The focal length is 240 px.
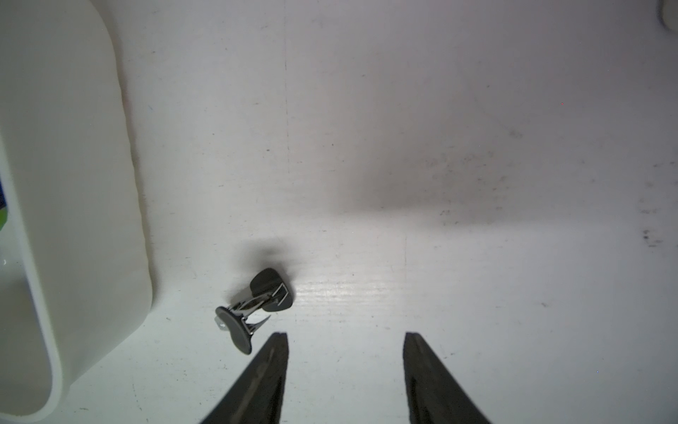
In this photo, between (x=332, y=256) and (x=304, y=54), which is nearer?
(x=304, y=54)

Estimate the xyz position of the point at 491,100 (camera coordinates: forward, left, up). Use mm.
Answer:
(122, -79, 53)

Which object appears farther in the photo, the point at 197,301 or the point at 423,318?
the point at 197,301

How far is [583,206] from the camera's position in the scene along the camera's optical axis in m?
0.13

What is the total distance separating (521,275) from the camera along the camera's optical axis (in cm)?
13.8

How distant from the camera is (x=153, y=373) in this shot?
200mm

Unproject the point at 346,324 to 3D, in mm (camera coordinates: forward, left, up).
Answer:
(162, -6, -72)

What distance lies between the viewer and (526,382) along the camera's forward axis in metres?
0.15

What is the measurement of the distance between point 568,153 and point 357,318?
0.480ft

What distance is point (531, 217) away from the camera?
13.1 centimetres

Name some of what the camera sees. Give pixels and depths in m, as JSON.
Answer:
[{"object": "table", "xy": [477, 110], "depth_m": 0.124}]

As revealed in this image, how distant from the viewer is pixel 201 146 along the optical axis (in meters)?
0.15

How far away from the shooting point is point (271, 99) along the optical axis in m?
0.14

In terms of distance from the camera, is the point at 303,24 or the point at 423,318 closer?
the point at 303,24

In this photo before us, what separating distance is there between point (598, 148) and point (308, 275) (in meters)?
0.17

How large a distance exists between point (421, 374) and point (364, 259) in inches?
2.99

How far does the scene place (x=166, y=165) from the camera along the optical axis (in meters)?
0.15

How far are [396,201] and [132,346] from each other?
0.24 metres
